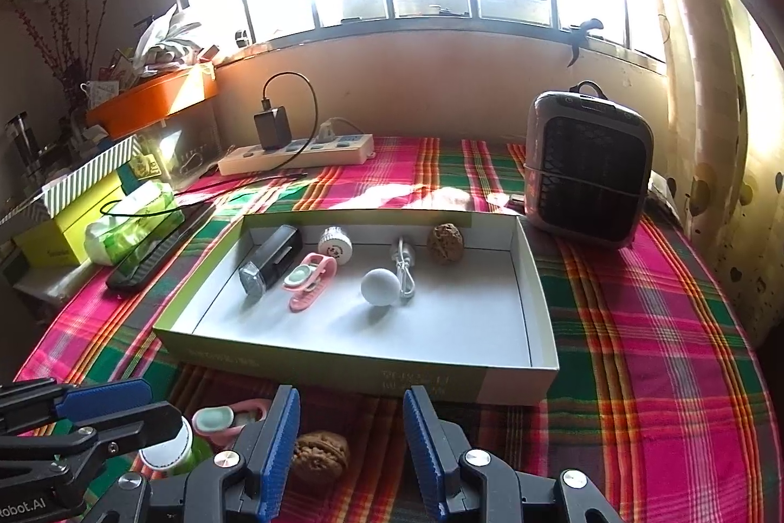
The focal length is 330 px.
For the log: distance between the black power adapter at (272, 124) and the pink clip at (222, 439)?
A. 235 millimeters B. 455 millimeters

B. 455 millimeters

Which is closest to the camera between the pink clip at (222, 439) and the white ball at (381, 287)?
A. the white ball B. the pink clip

B. the pink clip

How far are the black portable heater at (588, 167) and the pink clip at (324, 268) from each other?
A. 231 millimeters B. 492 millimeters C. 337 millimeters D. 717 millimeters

A. 231 millimeters

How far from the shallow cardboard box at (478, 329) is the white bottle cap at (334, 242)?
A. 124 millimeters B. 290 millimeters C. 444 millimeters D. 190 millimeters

A. 124 millimeters

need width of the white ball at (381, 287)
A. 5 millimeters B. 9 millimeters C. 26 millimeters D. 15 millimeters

C. 26 millimeters

